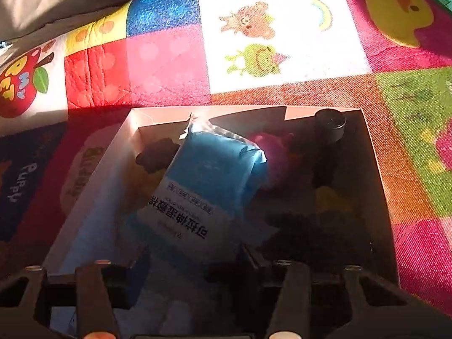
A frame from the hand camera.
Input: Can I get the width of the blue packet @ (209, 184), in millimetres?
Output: 60 millimetres
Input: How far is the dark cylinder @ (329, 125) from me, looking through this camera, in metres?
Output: 0.208 metres
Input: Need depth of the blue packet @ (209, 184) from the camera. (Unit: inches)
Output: 8.1 inches
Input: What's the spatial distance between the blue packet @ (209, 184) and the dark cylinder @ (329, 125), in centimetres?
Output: 9.6 centimetres
